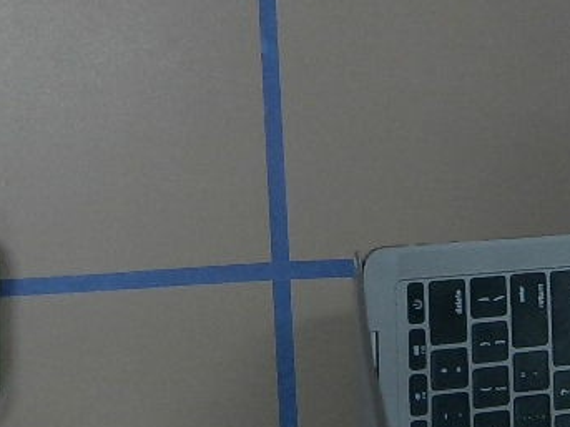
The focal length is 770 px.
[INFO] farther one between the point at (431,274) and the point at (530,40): The point at (530,40)
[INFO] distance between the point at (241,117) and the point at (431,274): 0.153 metres
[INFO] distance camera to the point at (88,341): 0.455 metres
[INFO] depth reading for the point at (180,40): 0.444 metres
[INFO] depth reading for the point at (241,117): 0.437 metres
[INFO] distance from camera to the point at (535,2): 0.406 metres
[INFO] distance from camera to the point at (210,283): 0.440 metres
